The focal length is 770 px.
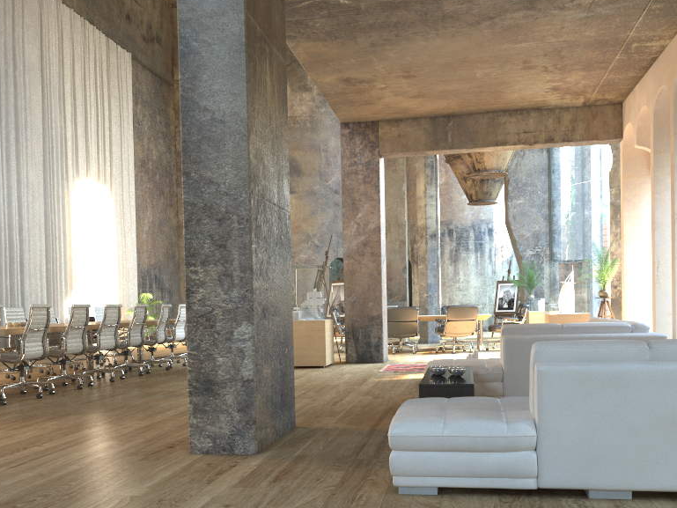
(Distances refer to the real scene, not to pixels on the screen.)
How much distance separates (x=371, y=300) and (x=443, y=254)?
44.5 ft

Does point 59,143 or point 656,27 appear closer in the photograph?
point 656,27

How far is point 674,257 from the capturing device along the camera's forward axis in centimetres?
902

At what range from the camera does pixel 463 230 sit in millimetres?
25560

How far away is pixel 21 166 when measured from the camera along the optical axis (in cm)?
1732

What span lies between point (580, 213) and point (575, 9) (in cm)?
3901

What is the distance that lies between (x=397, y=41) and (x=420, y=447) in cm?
624

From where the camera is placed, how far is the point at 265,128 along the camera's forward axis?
5279 mm

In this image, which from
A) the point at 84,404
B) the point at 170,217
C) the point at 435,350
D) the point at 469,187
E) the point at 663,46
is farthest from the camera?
the point at 170,217

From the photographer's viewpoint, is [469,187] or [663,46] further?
[469,187]

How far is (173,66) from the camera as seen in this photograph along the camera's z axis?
27.8 m

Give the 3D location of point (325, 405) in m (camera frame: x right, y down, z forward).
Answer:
(-0.12, 1.41, 7.09)

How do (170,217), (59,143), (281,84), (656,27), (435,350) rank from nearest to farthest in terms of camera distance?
(281,84)
(656,27)
(435,350)
(59,143)
(170,217)

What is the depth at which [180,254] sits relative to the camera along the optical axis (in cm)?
2733

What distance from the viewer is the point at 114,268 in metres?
21.7

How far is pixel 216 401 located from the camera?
479 cm

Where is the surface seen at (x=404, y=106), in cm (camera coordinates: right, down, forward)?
(97, -216, 1172)

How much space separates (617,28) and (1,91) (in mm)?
13071

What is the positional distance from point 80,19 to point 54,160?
4.30m

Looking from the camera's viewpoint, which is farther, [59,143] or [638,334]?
[59,143]

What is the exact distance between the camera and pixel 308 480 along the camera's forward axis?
398 cm

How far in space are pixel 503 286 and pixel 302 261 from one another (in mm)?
7608

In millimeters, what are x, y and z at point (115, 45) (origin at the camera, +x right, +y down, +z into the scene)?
(-6422, -5971, 22760)
